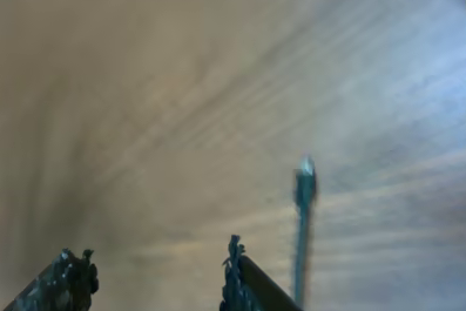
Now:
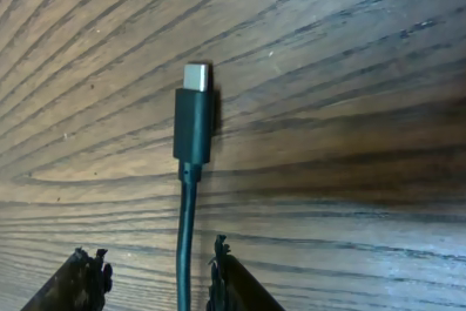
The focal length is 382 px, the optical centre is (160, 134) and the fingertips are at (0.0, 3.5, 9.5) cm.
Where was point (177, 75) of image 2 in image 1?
[297, 167]
